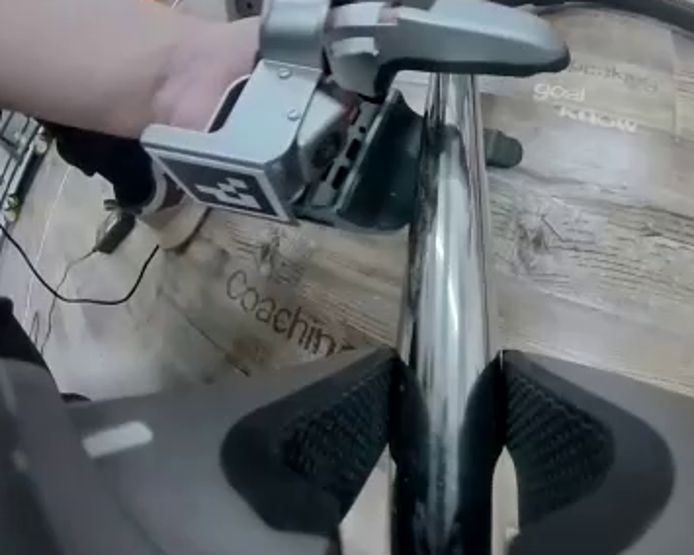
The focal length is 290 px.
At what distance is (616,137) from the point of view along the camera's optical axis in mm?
175

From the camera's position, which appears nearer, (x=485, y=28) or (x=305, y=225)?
(x=485, y=28)

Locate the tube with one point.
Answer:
(448,229)

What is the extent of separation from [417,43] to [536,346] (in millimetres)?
223

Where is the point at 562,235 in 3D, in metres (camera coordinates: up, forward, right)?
(0.029, 0.198, 0.173)

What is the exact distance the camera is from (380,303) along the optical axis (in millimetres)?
279

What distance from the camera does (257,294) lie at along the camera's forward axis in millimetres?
367

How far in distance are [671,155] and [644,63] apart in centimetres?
13.1

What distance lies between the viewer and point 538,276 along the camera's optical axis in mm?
206

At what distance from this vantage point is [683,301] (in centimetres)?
13.6

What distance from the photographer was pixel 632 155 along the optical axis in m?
0.17

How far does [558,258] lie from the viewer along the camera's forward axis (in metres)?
0.20

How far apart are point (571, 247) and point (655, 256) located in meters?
0.07

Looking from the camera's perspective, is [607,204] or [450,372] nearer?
[450,372]

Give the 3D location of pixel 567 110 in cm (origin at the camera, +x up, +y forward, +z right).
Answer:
(16.2, 20.4, 21.0)

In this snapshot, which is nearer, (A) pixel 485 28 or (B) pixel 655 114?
(A) pixel 485 28

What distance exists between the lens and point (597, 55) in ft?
0.62

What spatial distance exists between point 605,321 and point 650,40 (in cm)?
34.8
